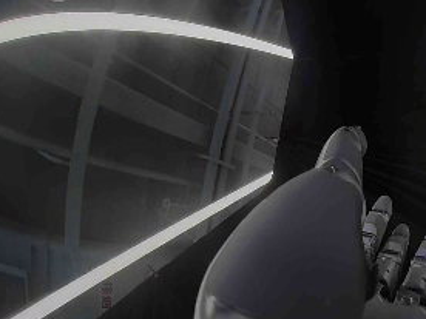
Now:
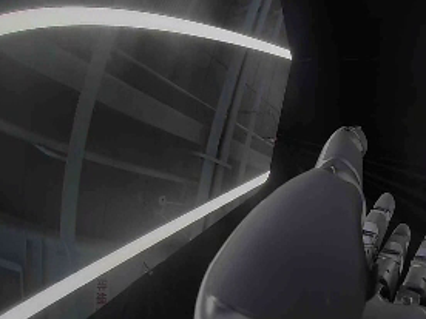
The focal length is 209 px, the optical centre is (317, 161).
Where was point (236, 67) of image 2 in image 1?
[238, 67]
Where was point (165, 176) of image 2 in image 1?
[169, 178]
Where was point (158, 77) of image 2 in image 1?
[160, 80]
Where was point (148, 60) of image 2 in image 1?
[150, 64]
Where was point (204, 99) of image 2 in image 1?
[206, 101]
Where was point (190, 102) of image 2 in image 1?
[192, 104]
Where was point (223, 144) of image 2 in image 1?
[226, 145]
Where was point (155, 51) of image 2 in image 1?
[156, 54]
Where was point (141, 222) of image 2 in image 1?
[145, 225]
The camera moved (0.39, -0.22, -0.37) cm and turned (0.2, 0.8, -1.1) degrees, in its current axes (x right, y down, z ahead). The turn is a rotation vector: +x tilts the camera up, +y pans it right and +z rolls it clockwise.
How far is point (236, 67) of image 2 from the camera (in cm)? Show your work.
In image 1: (238, 67)
Lens distortion: too large to triangulate
Depth: about 204.4 cm
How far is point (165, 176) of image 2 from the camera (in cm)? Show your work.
In image 1: (169, 178)
Lens distortion: too large to triangulate
Depth: about 177.4 cm
